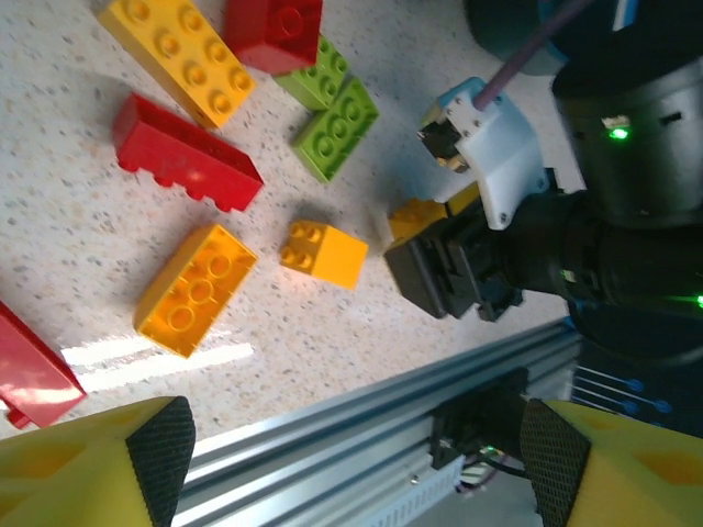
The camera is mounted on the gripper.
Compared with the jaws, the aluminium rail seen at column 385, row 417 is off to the right.
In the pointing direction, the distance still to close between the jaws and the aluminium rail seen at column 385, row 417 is 0.21 m.
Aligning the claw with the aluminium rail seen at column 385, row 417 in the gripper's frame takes 0.02 m right and 0.22 m down.
